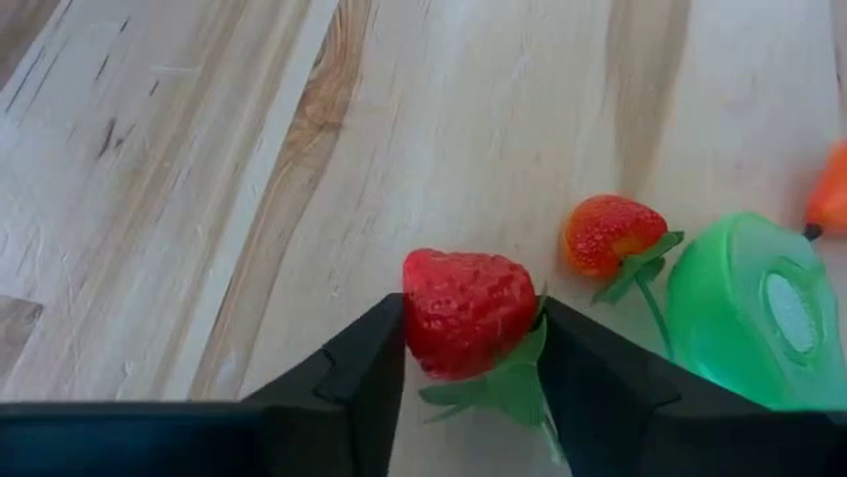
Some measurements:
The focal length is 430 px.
Numbering the items starting from the image's right edge, which gets number 1, the small red fruit seen at (613, 227) or the red strawberry seen at (469, 293)?
The small red fruit
Turned a quarter turn counterclockwise, would the small red fruit seen at (613, 227) sit above the red strawberry seen at (469, 293) in the picture?
Yes
